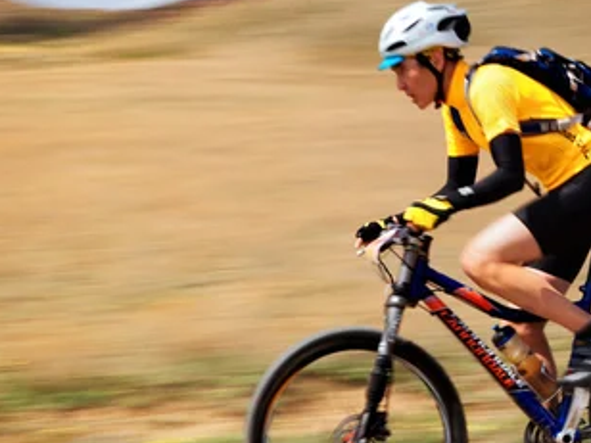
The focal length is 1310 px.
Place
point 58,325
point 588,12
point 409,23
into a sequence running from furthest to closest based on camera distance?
point 588,12, point 58,325, point 409,23

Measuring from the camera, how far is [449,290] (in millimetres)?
5342

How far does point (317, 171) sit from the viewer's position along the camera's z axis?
15224mm

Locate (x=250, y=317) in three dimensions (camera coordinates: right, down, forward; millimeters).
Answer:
(-315, 672, 9242)

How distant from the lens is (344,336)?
5137 millimetres

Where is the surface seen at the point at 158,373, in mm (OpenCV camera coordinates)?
(-813, 901, 7870)

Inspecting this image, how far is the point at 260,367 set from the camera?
797 centimetres

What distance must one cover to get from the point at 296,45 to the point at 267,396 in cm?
5993

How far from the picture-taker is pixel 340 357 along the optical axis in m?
5.19

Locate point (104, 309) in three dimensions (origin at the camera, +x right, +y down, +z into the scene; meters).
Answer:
(-1.35, 0.63, 9.48)

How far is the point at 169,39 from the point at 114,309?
229 feet

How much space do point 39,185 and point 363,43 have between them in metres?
46.6

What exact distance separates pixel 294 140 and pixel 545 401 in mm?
12097

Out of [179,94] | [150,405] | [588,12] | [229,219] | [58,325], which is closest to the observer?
[150,405]

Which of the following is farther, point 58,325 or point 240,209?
point 240,209

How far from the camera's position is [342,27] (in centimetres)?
7145

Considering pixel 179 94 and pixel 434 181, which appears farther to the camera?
pixel 179 94

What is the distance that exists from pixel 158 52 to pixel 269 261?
55974 mm

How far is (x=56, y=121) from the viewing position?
19.1 meters

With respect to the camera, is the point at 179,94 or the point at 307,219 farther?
the point at 179,94

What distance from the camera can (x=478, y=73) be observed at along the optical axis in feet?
16.8

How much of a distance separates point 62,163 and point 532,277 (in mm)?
11097

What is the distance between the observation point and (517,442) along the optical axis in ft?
21.3
